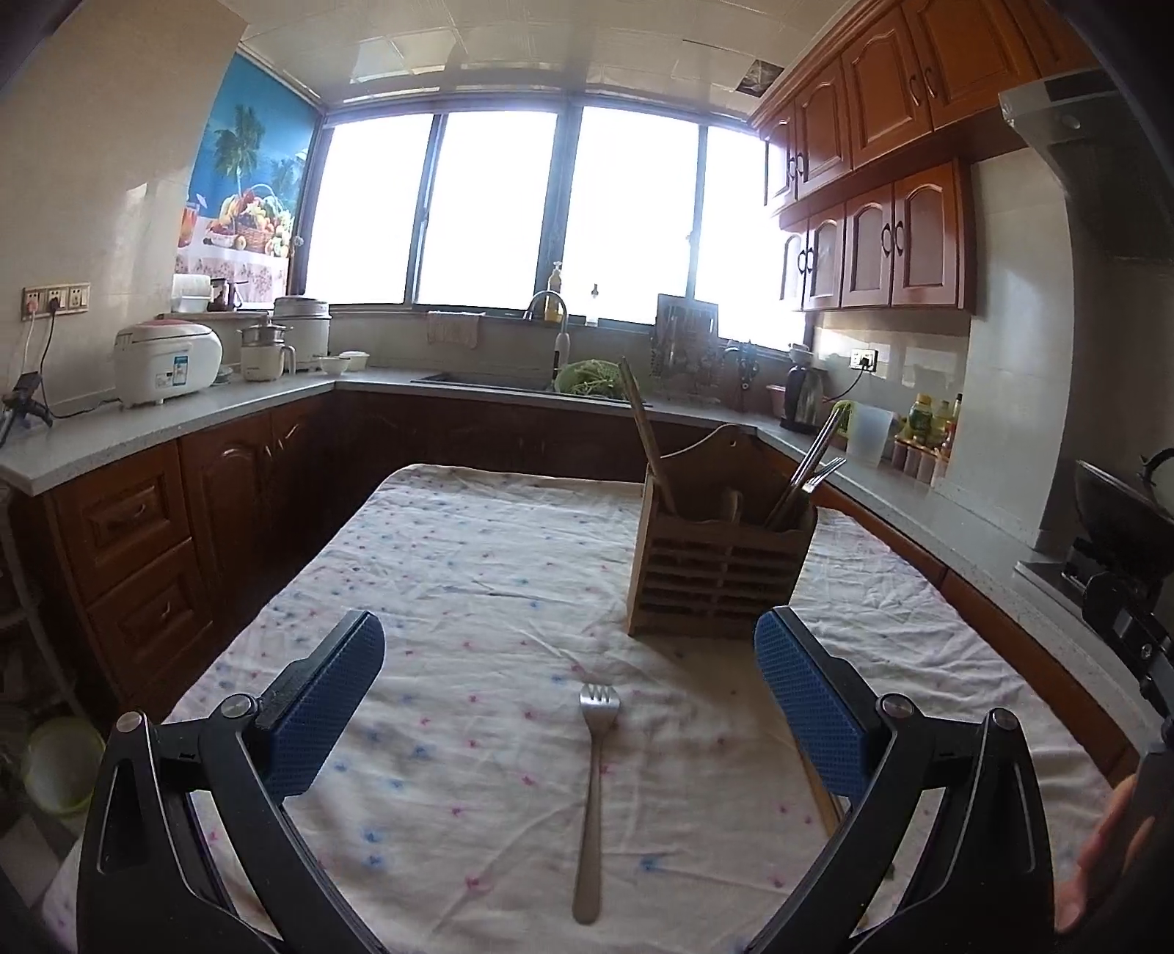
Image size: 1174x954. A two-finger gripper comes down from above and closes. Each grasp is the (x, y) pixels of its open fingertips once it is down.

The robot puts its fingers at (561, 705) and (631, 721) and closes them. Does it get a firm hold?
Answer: Yes

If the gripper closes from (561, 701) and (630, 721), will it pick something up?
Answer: Yes

